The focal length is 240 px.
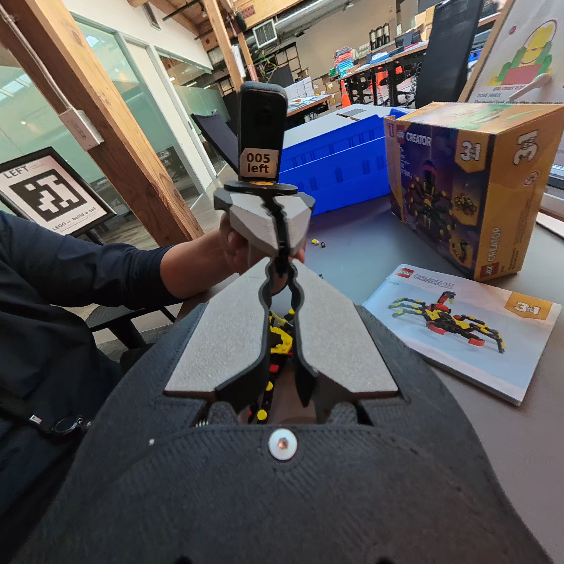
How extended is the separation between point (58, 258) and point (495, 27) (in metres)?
0.637

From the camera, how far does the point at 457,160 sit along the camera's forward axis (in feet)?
0.669

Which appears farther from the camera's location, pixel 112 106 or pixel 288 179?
pixel 112 106

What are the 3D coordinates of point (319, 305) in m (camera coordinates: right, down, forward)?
(0.015, 0.009, 0.095)

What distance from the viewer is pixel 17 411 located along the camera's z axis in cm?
29.7

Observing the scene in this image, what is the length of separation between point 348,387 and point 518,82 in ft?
1.194

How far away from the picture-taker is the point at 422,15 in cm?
423.9

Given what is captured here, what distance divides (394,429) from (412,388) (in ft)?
0.045

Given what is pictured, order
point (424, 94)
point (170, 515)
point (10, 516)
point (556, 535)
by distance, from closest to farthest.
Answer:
point (170, 515) < point (556, 535) < point (10, 516) < point (424, 94)

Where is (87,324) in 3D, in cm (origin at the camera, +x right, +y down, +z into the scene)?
(-46.1, 10.0, 56.3)

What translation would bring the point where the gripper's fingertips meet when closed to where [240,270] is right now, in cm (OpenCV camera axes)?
(-4.5, 0.1, 10.9)

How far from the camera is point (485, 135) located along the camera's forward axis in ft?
0.552

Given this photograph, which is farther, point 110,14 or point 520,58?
point 110,14

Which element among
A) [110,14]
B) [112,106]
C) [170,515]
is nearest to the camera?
[170,515]

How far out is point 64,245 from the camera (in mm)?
366

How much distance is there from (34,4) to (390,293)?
49.50 inches

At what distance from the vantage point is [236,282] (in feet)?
0.358

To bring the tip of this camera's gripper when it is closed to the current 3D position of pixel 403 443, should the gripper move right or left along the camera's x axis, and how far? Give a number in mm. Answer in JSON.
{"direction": "right", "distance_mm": 26}

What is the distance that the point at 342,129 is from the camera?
0.541m

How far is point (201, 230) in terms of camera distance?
1301mm

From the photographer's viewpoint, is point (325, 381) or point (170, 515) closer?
point (170, 515)

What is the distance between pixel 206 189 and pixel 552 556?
539.6cm

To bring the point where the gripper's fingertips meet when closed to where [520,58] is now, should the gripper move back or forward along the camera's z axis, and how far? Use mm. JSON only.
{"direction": "forward", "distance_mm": 87}

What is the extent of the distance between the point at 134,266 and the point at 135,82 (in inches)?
192.57

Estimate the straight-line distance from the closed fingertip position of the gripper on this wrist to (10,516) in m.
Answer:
0.462

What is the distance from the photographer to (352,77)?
4.836 meters

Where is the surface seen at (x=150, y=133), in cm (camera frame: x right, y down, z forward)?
(-220.8, -249.5, 397.5)
